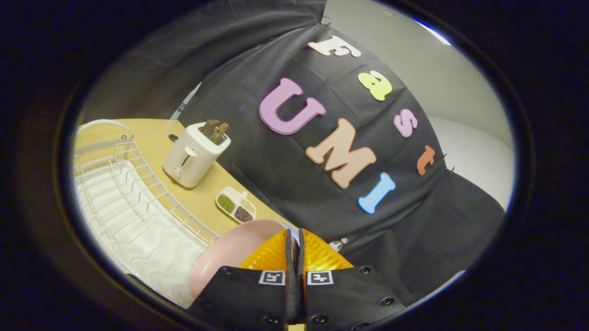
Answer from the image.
Along the camera's viewing axis, point (399, 125) is 816 millimetres out.
Along the camera's viewing axis, point (362, 113) is 784 millimetres out.
Along the camera's viewing axis, point (235, 196) is 553 millimetres out.
Along the camera's viewing axis, point (396, 97) is 775 millimetres out.
Along the camera's viewing axis, point (378, 128) is 804 millimetres out.
Along the camera's viewing axis, point (251, 116) is 739 millimetres out.
